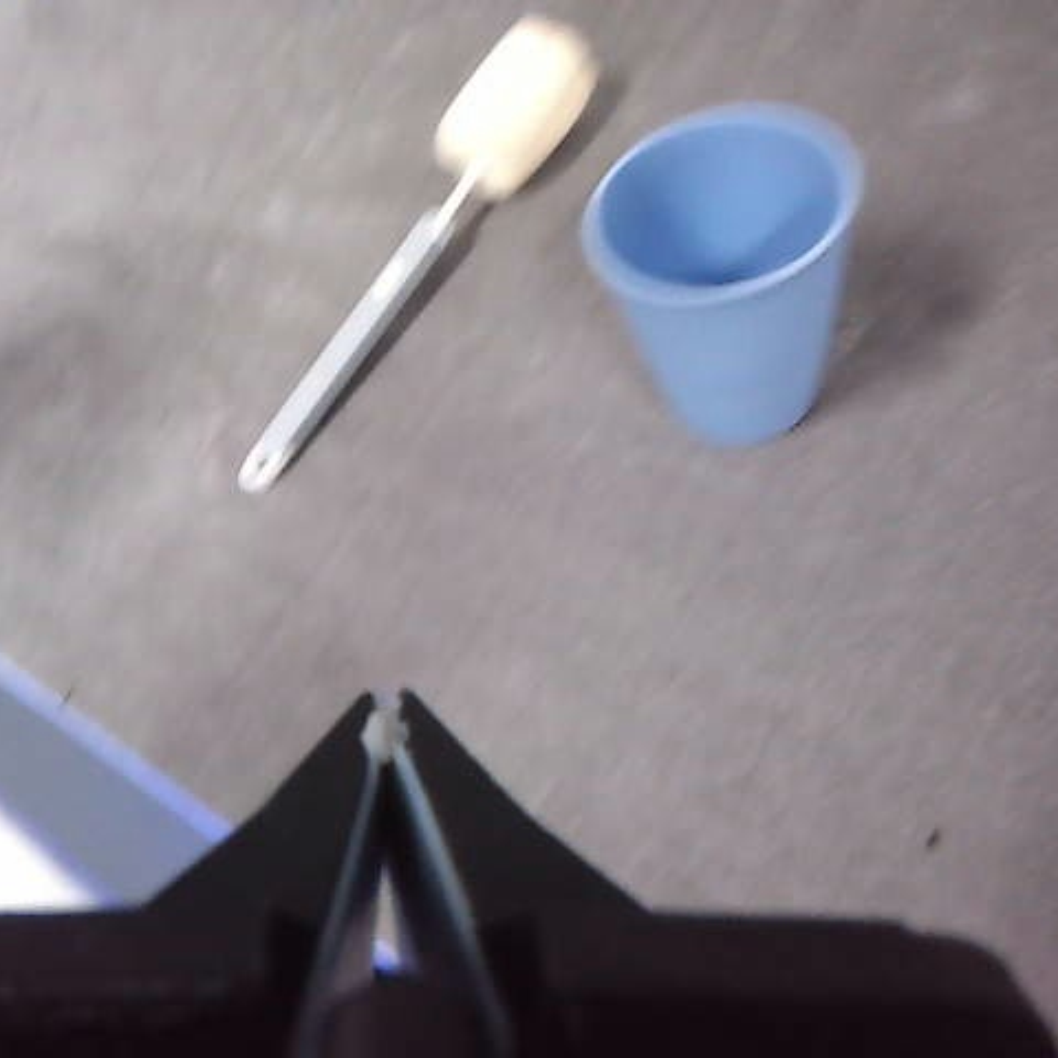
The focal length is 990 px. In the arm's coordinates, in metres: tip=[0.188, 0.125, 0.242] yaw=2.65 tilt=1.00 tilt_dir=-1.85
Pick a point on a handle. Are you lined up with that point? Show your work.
Handle: at (426, 241)
Spot straight below the gripper: (605, 1003)
Gap right in the image ≈ -0.043 m
Gap up in the image ≈ 0.334 m
Image right, in the arm's axes = (cos(yaw), sin(yaw)) = (cos(2.65), sin(2.65)) = (-0.882, 0.472)
Image up, in the arm's axes = (-sin(yaw), cos(yaw)) = (-0.472, -0.882)
Move = gap right × image right + gap up × image up = -0.043 × (-0.882, 0.472) + 0.334 × (-0.472, -0.882) = (-0.120, -0.315) m
Target = tip + move = (0.188, 0.125) + (-0.120, -0.315) = (0.068, -0.190) m
Length of the move = √((-0.120)² + (-0.315)²) = 0.337 m
Lined up (within 0.02 m)? 0.337 ≥ 0.02, so no
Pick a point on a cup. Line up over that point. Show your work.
Cup: at (715, 230)
Spot straight below the gripper: (605, 1003)
Gap right in the image ≈ 0.079 m
Gap up in the image ≈ 0.246 m
Image right, in the arm's axes = (cos(yaw), sin(yaw)) = (cos(2.65), sin(2.65)) = (-0.882, 0.472)
Image up, in the arm's axes = (-sin(yaw), cos(yaw)) = (-0.472, -0.882)
Move = gap right × image right + gap up × image up = 0.079 × (-0.882, 0.472) + 0.246 × (-0.472, -0.882) = (-0.186, -0.180) m
Target = tip + move = (0.188, 0.125) + (-0.186, -0.180) = (0.002, -0.055) m
Length of the move = √((-0.186)² + (-0.180)²) = 0.259 m
Lined up before moving (within 0.02 m)? 0.259 ≥ 0.02, so no
